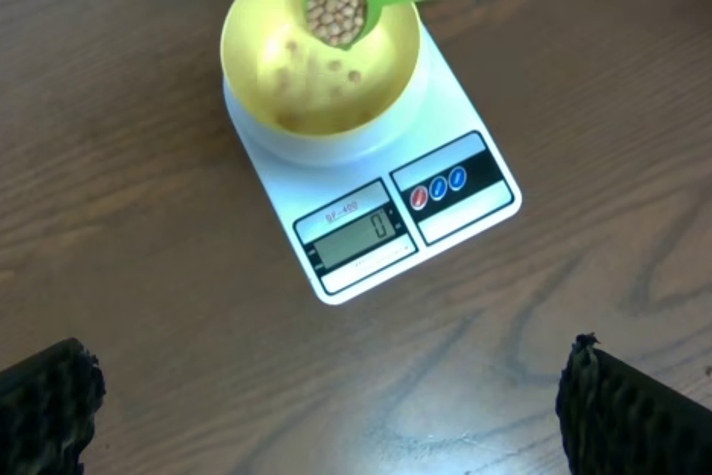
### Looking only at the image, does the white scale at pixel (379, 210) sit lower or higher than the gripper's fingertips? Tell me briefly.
In the image, the white scale at pixel (379, 210) appears higher than the gripper's fingertips.

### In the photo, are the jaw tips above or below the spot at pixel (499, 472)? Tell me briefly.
The jaw tips appear above the spot at pixel (499, 472) in the photo.

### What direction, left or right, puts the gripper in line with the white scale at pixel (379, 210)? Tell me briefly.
Hmm, right.

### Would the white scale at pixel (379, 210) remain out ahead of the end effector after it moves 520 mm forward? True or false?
False.

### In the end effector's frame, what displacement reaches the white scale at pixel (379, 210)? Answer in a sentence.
Shift 30 mm to the right, 78 mm down and 222 mm forward.

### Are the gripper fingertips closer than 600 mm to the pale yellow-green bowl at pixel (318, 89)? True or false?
True.

